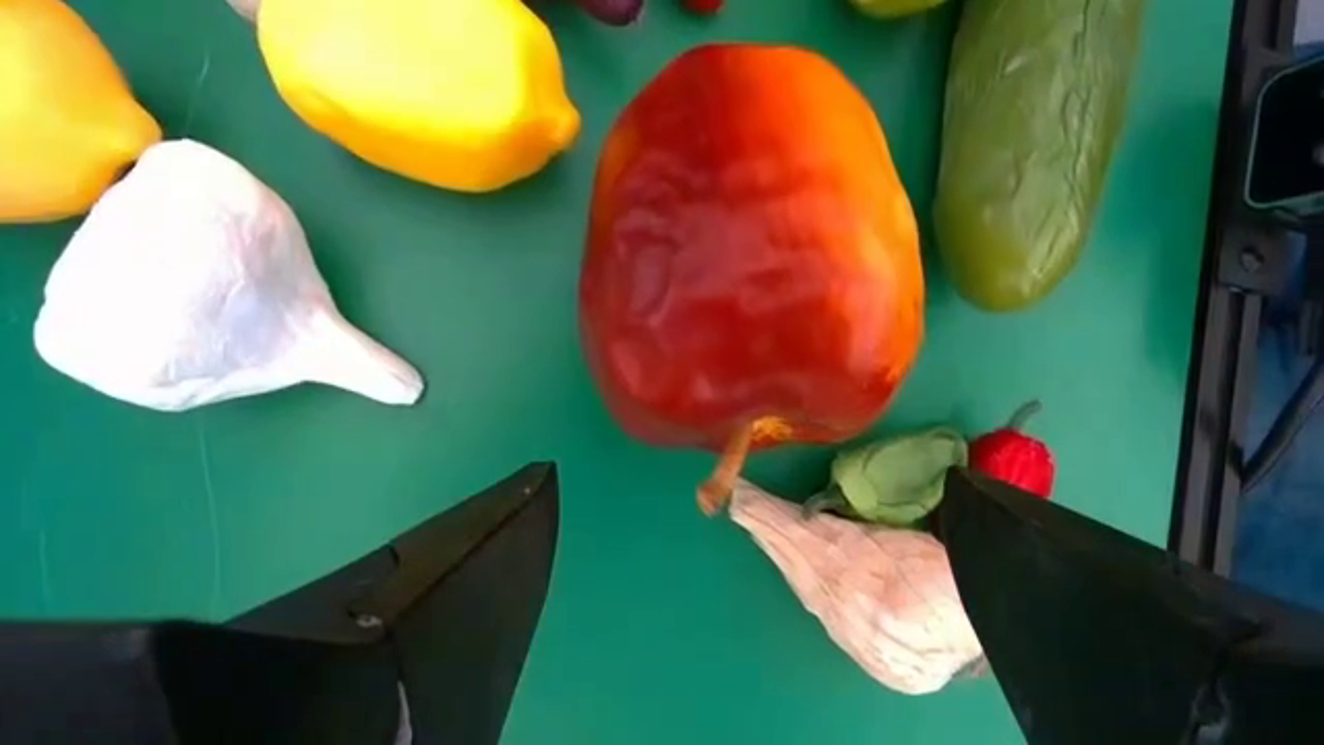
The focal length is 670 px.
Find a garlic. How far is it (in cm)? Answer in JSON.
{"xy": [191, 319], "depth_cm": 12.5}
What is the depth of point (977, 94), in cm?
17.8
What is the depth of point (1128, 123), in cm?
21.7
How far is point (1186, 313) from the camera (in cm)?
22.0
